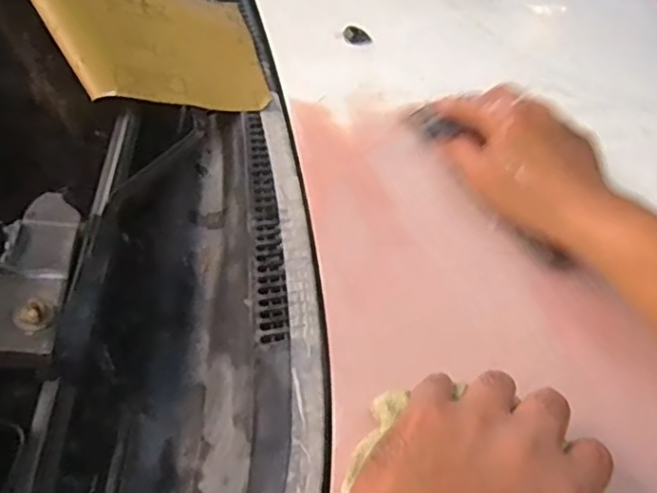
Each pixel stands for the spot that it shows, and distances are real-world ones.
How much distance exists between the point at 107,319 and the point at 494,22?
0.491 metres

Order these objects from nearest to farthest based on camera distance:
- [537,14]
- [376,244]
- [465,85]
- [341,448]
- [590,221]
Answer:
[341,448] < [590,221] < [376,244] < [465,85] < [537,14]

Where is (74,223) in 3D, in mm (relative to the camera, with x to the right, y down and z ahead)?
(-141, -13, 358)

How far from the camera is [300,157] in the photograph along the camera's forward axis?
1.507 feet

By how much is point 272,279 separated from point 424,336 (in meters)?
0.101

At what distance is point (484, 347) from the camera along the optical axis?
1.287ft

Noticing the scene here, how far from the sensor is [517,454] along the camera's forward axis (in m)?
0.264

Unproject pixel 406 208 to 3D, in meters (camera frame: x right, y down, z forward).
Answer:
(0.056, -0.027, 0.446)

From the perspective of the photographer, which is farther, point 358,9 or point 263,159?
point 358,9

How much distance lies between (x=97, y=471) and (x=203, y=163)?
9.52 inches

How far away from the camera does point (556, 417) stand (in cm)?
28.6

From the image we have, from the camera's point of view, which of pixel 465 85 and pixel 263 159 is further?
pixel 465 85

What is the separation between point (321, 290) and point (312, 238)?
0.040m

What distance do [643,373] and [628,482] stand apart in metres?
0.070

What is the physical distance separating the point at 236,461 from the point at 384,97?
0.317 meters

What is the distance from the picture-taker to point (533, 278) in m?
0.424

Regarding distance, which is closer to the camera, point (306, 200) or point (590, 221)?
point (590, 221)

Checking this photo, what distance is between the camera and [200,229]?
439 millimetres

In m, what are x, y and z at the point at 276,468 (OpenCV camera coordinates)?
(-0.026, 0.111, 0.321)

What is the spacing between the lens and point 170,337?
14.87 inches

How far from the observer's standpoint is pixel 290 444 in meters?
0.330

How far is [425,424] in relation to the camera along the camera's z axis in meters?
0.275

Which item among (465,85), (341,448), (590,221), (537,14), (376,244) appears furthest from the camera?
(537,14)
